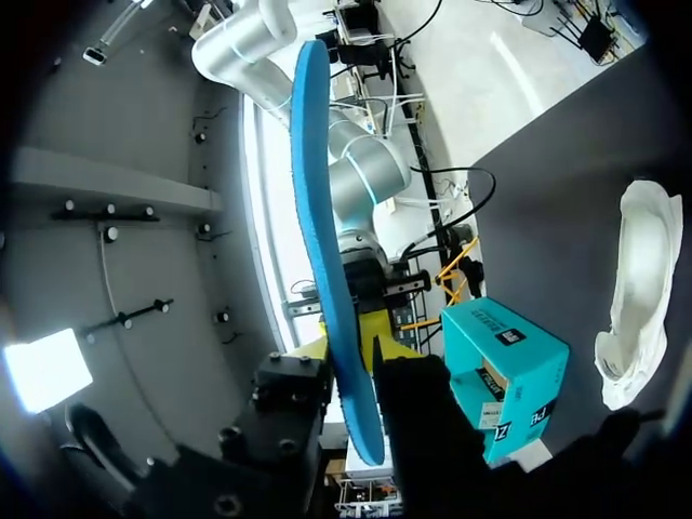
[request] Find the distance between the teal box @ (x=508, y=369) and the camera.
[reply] About 0.9 feet.
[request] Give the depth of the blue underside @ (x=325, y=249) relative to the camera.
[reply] Maybe 0.3 feet.
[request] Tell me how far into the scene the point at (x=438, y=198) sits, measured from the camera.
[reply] Depth: 9.8 feet.
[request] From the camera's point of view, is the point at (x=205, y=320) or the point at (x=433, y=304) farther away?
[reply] The point at (x=433, y=304), by depth.
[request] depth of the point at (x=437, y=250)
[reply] Maybe 9.5 feet.
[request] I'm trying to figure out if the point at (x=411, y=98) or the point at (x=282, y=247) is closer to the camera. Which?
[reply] The point at (x=411, y=98) is closer to the camera.
